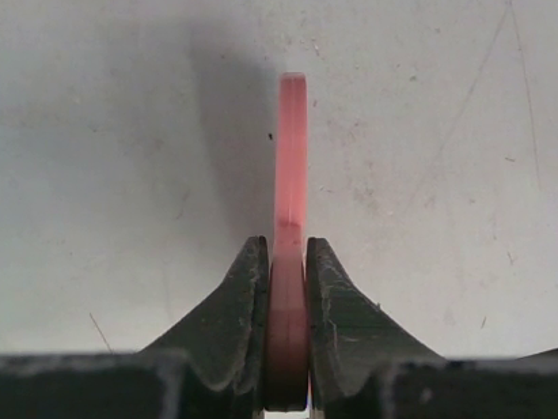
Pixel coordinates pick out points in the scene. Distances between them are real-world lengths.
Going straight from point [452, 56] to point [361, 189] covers four inches.
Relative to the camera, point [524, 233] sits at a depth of thirteen inches.
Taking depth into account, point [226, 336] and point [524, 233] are twelve inches apart.
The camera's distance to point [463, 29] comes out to thirteen inches.
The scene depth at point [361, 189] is twelve inches.
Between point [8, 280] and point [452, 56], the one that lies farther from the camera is point [452, 56].
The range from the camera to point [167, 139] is eleven inches.
